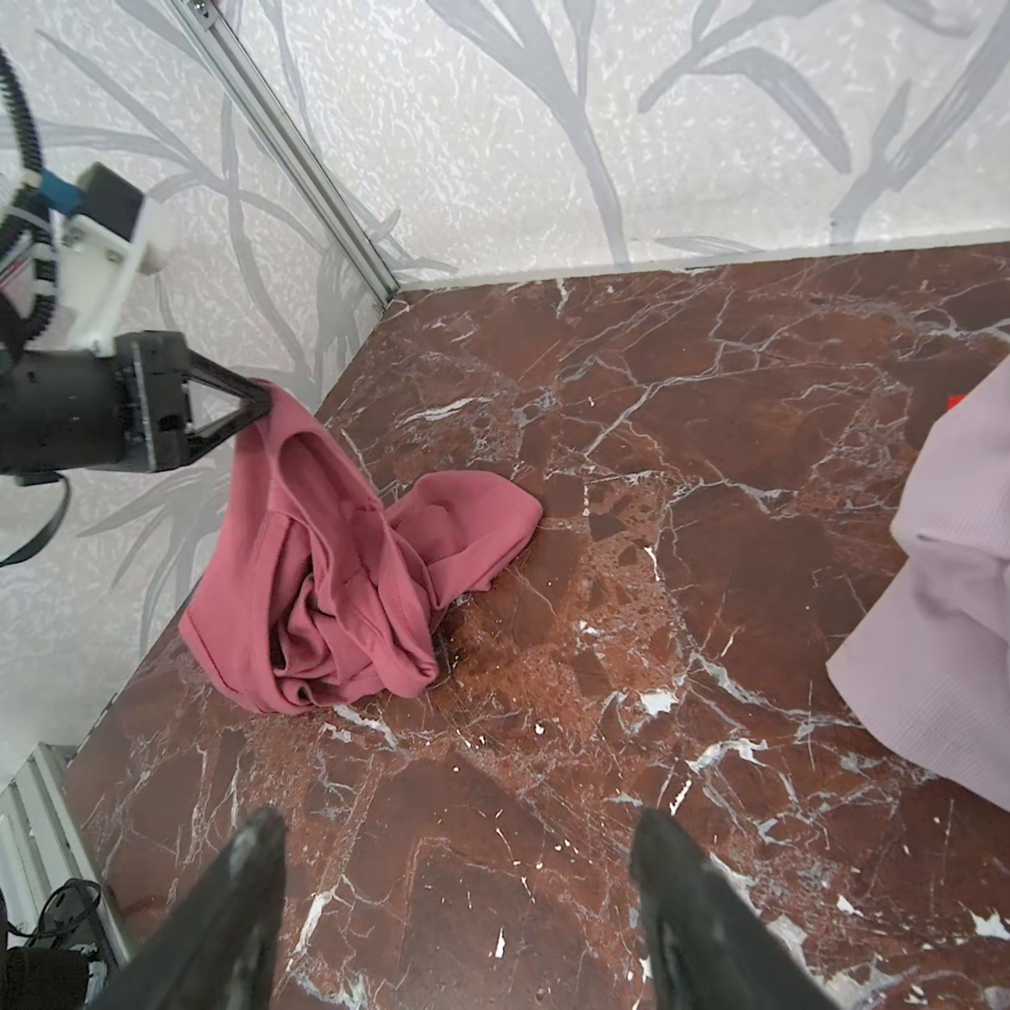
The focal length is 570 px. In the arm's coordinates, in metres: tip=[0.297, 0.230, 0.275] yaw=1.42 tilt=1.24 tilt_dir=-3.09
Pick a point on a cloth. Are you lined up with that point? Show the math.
Cloth: at (334, 580)
Going straight down, the gripper lands at: (728, 964)
Error right in the image ≈ -0.190 m
Error up in the image ≈ 0.215 m
Image right, in the arm's axes = (cos(yaw), sin(yaw)) = (cos(1.42), sin(1.42)) = (0.150, 0.989)
Image up, in the arm's axes = (-sin(yaw), cos(yaw)) = (-0.989, 0.150)
Move = error right × image right + error up × image up = -0.190 × (0.150, 0.989) + 0.215 × (-0.989, 0.150) = (-0.241, -0.156) m
Goal = tip + move = (0.297, 0.230) + (-0.241, -0.156) = (0.056, 0.074) m
Distance to move = √((-0.241)² + (-0.156)²) = 0.287 m
Lined up (within 0.02 m)? 0.287 ≥ 0.02, so no
